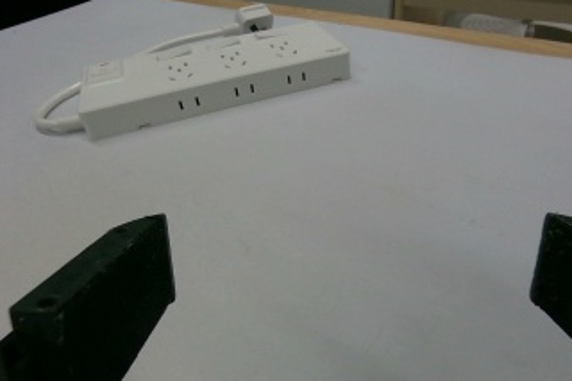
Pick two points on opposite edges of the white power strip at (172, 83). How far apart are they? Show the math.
Real span ≈ 20.8 cm
Endpoints: (80, 105), (341, 44)
Span in pixels = √((341 - 80)² + (105 - 44)²) = 268 px
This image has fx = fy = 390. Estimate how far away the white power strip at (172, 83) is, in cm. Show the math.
Distance = focal length × real span / span in pixels = 390 × 20.8 / 268 = 30.3 cm
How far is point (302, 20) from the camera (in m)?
0.454
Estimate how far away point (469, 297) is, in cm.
17.0
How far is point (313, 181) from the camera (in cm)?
23.5
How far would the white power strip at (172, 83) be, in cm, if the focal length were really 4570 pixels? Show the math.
Distance = focal length × real span / span in pixels = 4570 × 20.8 / 268 = 354.7 cm
